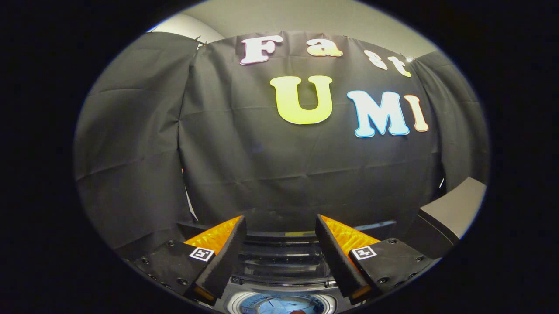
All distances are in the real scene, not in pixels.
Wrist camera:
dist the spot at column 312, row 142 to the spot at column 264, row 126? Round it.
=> 25 cm
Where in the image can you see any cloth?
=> column 212, row 189
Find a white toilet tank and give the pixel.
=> not visible
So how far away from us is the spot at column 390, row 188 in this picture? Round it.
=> 65 cm
